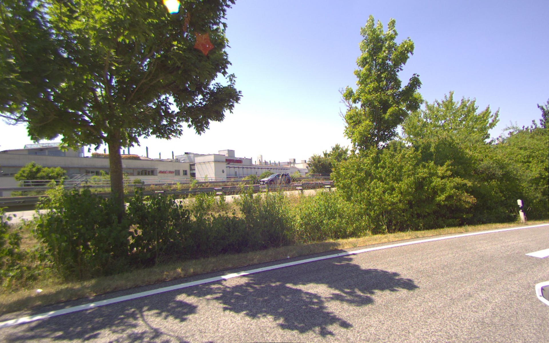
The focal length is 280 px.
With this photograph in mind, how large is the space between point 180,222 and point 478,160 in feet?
43.6

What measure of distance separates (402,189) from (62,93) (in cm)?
933

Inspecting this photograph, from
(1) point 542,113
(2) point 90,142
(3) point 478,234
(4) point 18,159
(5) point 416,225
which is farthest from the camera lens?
(4) point 18,159

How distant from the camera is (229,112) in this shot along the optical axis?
613 cm

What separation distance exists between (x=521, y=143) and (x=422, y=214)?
9.15 meters

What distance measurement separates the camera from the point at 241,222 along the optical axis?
747 cm

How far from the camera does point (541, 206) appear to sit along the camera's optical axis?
14.5 metres

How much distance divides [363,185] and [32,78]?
9.55m

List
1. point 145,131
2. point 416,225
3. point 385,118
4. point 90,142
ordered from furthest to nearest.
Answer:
point 385,118 > point 416,225 > point 145,131 > point 90,142

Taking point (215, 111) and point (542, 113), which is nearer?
point (215, 111)

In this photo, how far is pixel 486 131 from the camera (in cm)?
1834

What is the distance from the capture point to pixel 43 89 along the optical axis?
13.0 feet

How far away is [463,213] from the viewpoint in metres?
10.5

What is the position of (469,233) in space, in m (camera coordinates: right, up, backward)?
(5.11, -1.53, -7.46)

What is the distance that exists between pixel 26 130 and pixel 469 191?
14995 millimetres

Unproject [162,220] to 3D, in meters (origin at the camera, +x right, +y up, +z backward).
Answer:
(-2.34, -0.92, -5.79)

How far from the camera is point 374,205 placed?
31.4ft

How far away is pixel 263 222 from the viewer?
24.6 ft

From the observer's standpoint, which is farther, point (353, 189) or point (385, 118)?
point (385, 118)

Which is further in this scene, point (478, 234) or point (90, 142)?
point (478, 234)

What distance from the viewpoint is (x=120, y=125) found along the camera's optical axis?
14.1 feet

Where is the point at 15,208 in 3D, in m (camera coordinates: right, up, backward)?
(-5.67, -0.73, -6.10)

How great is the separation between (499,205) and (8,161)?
8042 cm
